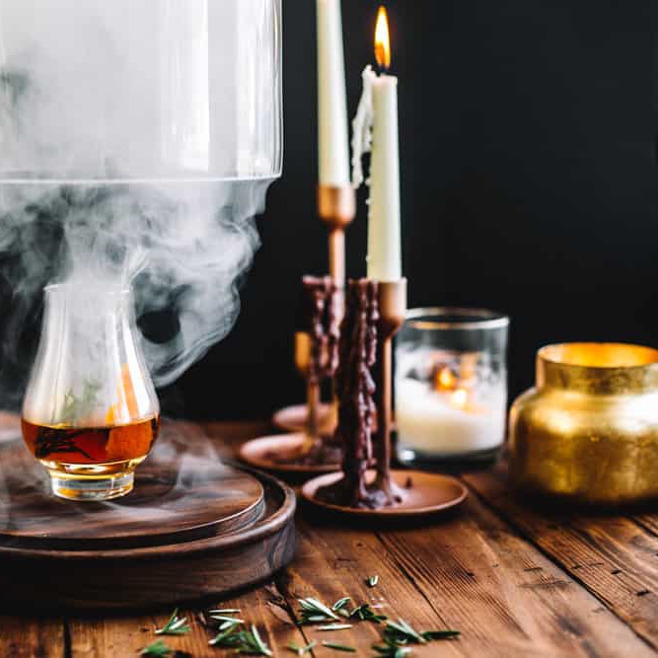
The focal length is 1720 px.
1. How wide should I open the fingers to get around the glass votive holder at (x=450, y=386) in centimeters? Reply in plain English.
Just about 7.4 centimeters.
2. Find the distance between the wooden candle tray at (x=120, y=535) and the glass votive holder at (x=450, y=386). Answer in centimeters. Reply in plain English.
That's roughly 34.7 centimeters.
